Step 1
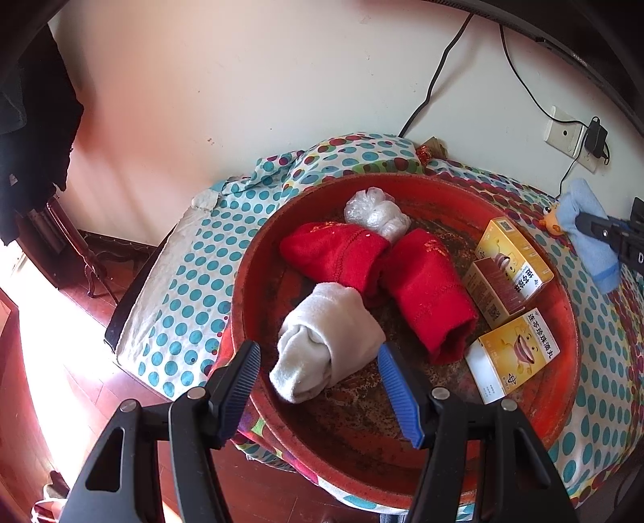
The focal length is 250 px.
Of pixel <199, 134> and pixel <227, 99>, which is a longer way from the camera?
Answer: Pixel <199, 134>.
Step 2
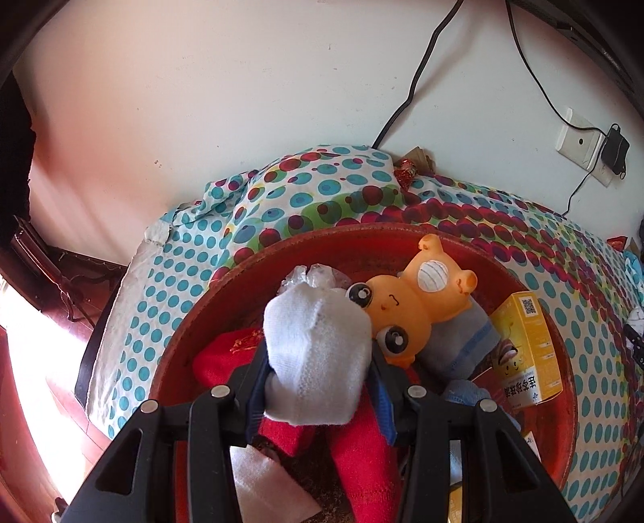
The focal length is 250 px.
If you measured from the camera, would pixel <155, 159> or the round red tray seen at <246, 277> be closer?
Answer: The round red tray seen at <246, 277>.
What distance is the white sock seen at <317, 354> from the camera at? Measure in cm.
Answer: Approximately 8.5 centimetres.
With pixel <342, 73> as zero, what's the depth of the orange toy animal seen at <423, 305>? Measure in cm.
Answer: Approximately -11.6 centimetres.
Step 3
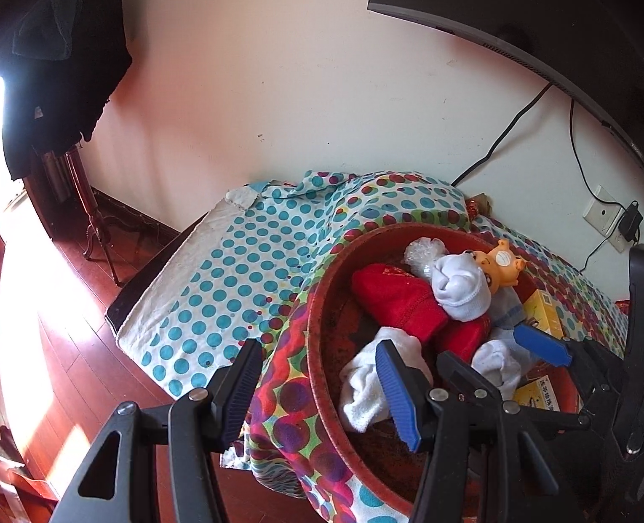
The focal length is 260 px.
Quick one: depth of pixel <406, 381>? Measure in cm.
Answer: Approximately 8.2 centimetres.
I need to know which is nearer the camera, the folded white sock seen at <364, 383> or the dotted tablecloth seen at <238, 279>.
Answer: The folded white sock.
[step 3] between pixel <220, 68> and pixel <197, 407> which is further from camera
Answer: Pixel <220, 68>.
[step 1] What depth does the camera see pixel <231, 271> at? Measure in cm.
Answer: Approximately 42.1 centimetres.
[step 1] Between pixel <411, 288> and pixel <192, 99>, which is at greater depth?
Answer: Pixel <192, 99>.
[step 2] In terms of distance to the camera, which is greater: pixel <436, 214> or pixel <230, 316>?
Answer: Pixel <436, 214>.
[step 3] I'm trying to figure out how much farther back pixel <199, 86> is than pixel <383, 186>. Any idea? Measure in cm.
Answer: Approximately 11.3 centimetres.
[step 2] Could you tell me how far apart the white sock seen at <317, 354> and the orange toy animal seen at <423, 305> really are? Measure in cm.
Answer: Approximately 6.8 centimetres.
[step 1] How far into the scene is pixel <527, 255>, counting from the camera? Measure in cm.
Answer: Approximately 16.8 centimetres.
